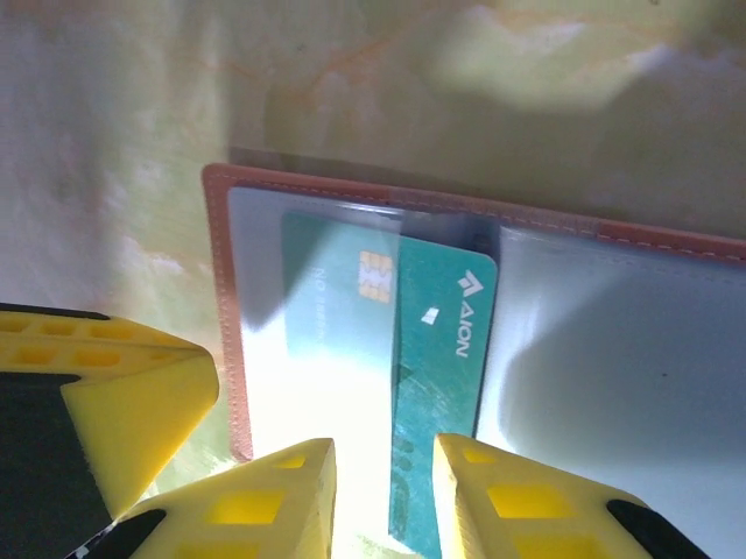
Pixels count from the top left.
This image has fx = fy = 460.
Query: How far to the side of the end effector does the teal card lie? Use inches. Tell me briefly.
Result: Probably 0.5 in to the right.
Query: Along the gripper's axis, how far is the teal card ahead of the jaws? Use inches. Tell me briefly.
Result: Around 0.4 in to go.
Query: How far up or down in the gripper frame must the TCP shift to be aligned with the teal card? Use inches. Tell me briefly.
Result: A correction of 0.5 in up.
